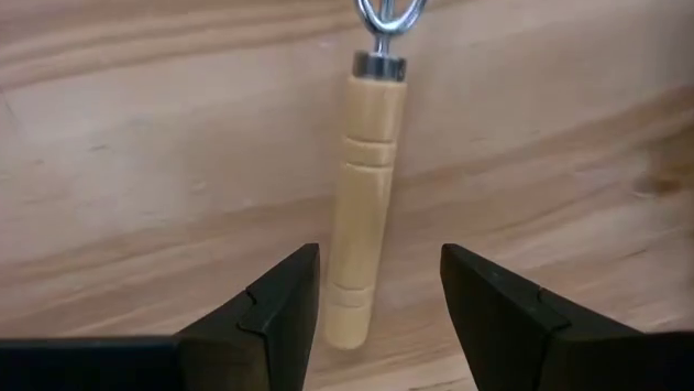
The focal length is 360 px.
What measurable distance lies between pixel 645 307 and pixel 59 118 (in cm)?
25.3

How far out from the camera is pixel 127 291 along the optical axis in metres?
0.140

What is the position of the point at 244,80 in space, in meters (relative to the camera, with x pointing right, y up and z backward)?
(-0.035, 0.039, -0.121)

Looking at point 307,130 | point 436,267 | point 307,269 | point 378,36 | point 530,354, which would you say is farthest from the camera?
point 436,267

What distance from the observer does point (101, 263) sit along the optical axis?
5.37 inches

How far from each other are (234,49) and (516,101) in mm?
101

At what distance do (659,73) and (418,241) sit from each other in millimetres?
109

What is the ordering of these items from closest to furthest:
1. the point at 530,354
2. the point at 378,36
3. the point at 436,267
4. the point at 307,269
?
the point at 530,354
the point at 307,269
the point at 378,36
the point at 436,267

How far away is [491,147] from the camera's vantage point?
0.436 feet

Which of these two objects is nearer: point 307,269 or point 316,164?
point 307,269

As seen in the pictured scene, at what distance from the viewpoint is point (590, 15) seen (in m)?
0.121

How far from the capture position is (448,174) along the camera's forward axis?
0.443ft

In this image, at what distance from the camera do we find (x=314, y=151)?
5.07 inches

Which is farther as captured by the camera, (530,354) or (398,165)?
(398,165)

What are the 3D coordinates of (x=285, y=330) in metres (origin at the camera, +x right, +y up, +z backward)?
(-0.012, -0.026, -0.067)

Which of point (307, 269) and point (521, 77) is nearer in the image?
point (307, 269)

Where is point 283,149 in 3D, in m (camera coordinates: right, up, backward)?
(-0.023, 0.017, -0.128)

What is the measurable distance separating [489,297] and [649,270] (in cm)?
13.2

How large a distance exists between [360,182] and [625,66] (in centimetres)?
10.9

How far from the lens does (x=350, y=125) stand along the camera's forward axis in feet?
0.351

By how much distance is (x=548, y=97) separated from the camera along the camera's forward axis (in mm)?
129

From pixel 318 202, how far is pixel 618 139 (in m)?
0.119

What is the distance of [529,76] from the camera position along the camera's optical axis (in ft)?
0.414
